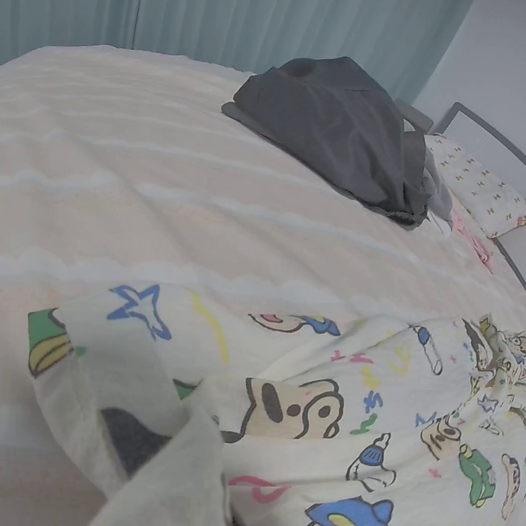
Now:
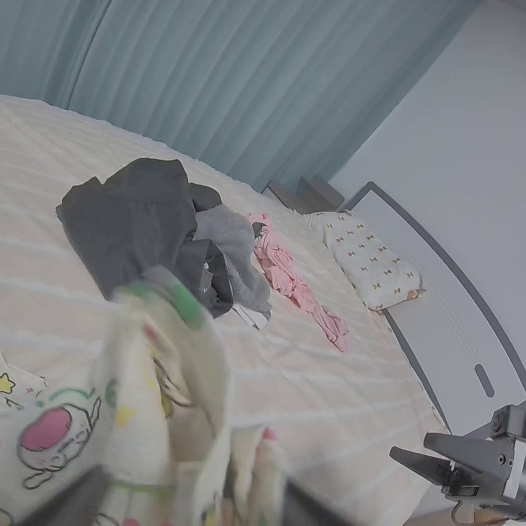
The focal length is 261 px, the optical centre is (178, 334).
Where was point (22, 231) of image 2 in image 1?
[204, 123]
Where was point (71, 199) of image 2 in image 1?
[250, 91]
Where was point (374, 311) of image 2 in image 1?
[490, 238]
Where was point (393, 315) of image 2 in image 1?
[504, 244]
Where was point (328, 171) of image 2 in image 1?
[409, 93]
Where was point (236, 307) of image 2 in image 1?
[429, 214]
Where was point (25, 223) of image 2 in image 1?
[201, 117]
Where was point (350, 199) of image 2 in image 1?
[439, 122]
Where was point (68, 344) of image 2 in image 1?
[342, 232]
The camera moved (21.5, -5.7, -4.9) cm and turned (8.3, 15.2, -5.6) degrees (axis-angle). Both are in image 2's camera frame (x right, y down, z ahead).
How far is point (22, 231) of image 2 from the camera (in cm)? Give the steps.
In image 1: (204, 123)
Lens distortion: too large to triangulate
Depth ~ 34.1 cm
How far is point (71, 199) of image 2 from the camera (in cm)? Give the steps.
In image 1: (250, 91)
Lens distortion: too large to triangulate
Depth ~ 36.4 cm
